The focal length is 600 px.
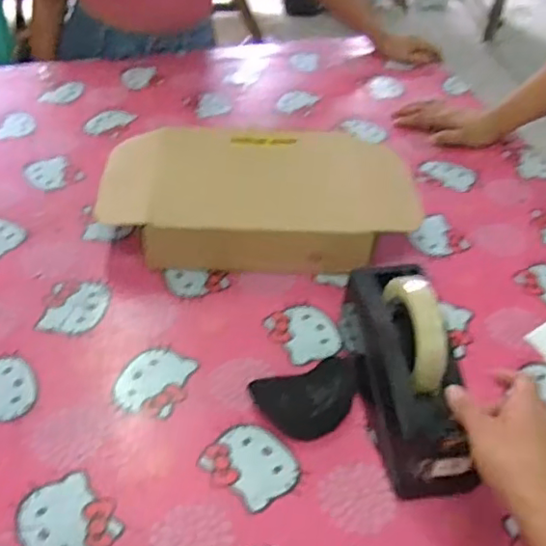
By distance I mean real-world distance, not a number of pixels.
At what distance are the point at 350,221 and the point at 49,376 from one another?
0.376 meters

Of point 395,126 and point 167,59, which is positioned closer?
point 395,126

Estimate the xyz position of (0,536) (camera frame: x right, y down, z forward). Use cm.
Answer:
(-22.3, 21.6, 48.5)

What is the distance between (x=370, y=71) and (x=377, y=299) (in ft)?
2.354

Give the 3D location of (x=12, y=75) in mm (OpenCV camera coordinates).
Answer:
(-468, -354, 1057)

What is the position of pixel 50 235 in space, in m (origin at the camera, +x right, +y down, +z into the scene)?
(-0.282, -0.047, 0.751)

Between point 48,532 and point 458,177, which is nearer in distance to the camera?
point 48,532

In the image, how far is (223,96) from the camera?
1047 mm

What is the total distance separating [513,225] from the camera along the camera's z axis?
829 mm

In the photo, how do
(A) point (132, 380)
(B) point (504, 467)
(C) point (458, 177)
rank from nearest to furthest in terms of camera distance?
(B) point (504, 467)
(A) point (132, 380)
(C) point (458, 177)

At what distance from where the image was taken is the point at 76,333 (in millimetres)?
641

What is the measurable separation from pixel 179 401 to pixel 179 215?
8.52 inches

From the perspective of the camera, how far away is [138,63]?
43.61 inches

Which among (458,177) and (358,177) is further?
(458,177)

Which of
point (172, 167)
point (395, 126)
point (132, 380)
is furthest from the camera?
point (395, 126)

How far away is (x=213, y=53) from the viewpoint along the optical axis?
3.797ft

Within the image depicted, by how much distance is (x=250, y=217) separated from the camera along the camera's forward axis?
2.338 ft

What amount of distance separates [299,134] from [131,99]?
369 millimetres

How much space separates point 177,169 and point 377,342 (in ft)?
1.074

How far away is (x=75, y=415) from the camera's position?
57.4cm

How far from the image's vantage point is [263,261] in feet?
2.374

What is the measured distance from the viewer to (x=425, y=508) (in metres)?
0.532

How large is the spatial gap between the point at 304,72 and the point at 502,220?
511mm
